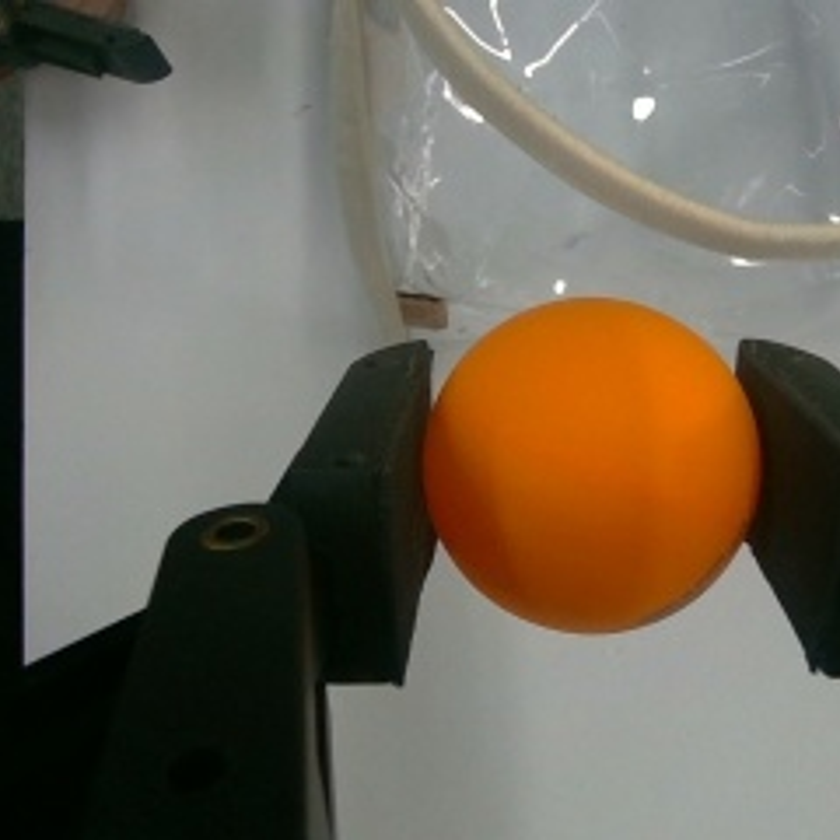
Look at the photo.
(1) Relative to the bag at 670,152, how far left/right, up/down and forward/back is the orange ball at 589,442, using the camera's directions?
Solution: 0.056 metres to the left, then 0.123 metres down, then 0.253 metres back
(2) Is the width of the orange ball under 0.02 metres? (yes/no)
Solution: no
